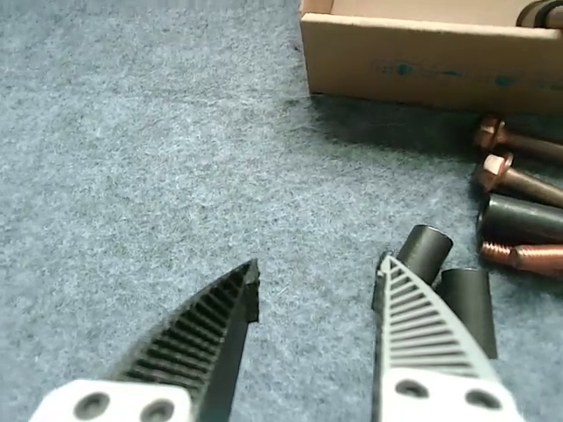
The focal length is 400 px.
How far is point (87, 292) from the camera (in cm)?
19.6
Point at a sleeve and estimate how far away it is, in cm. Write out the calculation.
Location: (424, 251)
Edges: (406, 241), (443, 262)
Apparent span = √((443 − 406)² + (262 − 241)²) = 43 px
Physical span ≈ 1.7 cm
Distance from the camera = focal length × physical span ÷ apparent span = 400 × 1.7 ÷ 43 = 15.8 cm
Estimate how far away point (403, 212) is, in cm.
18.4
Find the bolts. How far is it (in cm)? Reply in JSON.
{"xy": [519, 180], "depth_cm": 17.1}
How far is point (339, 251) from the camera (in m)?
0.18
